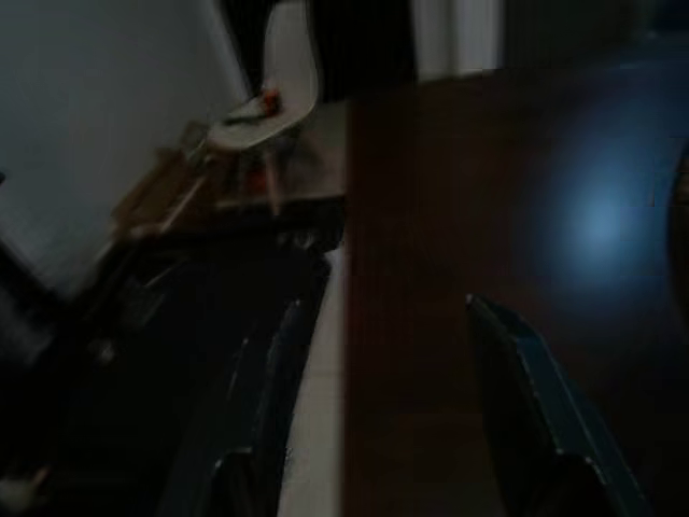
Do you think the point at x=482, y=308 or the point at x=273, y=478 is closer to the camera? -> The point at x=273, y=478
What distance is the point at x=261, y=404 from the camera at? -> ~0.074 m
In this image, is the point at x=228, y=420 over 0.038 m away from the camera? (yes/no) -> Yes
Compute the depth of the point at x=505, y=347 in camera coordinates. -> ~0.087 m
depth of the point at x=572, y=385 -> ~0.077 m
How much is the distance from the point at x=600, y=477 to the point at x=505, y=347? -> ~0.029 m
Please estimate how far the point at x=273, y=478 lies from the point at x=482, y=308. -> ~0.059 m
